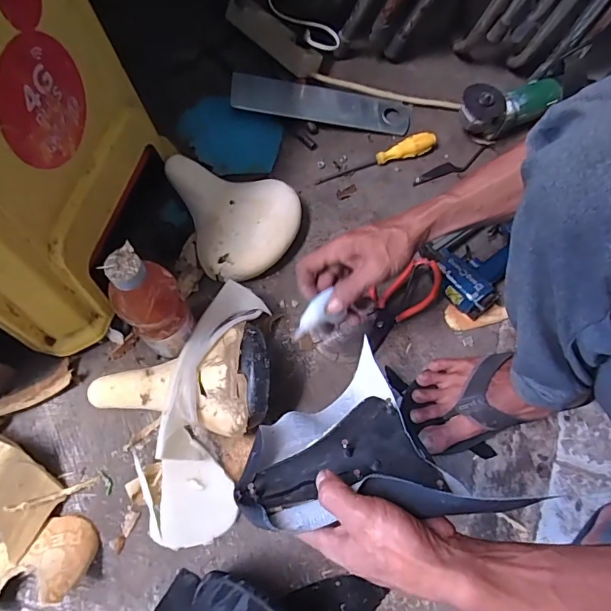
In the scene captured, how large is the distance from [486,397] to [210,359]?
0.347 metres

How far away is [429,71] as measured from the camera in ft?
2.817

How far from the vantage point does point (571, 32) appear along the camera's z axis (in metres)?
0.767

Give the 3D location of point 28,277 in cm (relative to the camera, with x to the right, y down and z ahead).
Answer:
(-29.7, -3.0, 47.8)

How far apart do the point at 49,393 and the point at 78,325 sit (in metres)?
0.094

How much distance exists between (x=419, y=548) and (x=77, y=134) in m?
0.504

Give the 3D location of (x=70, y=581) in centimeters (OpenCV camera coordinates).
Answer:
(-25.0, 29.3, 47.5)

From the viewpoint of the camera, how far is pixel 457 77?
2.819 feet

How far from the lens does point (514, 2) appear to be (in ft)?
2.433

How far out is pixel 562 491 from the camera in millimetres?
568

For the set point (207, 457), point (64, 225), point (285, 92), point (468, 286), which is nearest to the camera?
point (64, 225)

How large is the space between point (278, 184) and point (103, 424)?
415mm

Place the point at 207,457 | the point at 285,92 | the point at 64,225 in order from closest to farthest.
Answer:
the point at 64,225 < the point at 207,457 < the point at 285,92

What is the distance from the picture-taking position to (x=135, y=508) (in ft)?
1.749

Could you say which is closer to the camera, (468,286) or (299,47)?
(468,286)

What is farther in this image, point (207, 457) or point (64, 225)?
point (207, 457)

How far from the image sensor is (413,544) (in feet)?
1.007

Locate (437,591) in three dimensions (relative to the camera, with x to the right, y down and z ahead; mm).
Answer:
(89, 193, 301)

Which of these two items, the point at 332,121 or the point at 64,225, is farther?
the point at 332,121

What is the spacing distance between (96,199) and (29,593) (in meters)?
0.446

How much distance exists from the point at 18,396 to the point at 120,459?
15.4 centimetres

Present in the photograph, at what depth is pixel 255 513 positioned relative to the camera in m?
0.363

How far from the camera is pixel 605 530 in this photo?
0.493 metres
